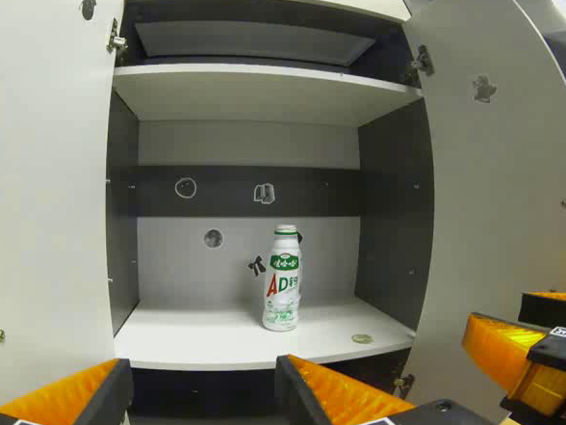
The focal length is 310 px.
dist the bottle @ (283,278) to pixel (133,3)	56.8 cm.
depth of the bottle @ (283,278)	49.1 cm.
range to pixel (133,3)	34.0 cm.
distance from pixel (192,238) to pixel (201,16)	49.5 cm.
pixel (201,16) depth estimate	42.7 cm.
